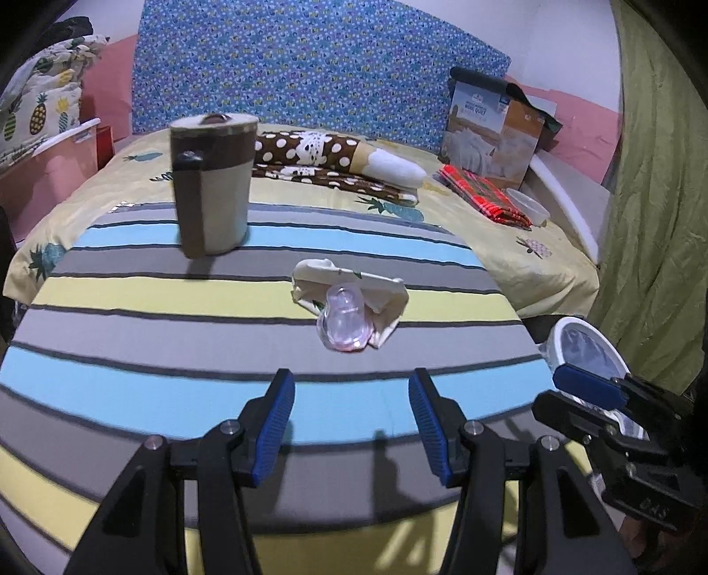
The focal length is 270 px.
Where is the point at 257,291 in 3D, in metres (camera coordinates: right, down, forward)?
(-0.082, -0.012, 0.233)

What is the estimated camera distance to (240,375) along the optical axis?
17.3 cm

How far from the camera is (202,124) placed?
0.550 ft

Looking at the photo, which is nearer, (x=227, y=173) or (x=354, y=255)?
(x=227, y=173)

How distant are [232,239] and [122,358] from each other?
0.161 metres

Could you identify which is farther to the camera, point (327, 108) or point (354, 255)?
point (327, 108)

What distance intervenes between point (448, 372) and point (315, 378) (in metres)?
0.111

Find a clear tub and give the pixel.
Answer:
(529, 206)

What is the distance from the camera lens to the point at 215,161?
18.2 cm

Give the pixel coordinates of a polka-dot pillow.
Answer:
[336,159]

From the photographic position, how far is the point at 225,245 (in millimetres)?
254

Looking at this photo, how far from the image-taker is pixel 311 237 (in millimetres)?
312

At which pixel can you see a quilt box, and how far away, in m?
(491,128), 0.892 m

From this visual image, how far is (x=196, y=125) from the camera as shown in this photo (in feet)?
0.528

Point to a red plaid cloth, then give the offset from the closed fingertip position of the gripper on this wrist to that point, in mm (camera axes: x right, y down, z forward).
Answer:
[485,195], offset (480, -425, 700)

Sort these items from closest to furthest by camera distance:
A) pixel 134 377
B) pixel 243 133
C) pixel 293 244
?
pixel 134 377, pixel 243 133, pixel 293 244

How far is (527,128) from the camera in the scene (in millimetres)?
851

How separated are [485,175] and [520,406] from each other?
116.6cm

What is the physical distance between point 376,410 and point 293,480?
7.4 centimetres

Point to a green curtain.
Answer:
(655, 221)

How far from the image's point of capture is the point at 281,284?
24.6cm

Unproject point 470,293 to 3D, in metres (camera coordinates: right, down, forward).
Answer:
(0.143, -0.013, 0.304)
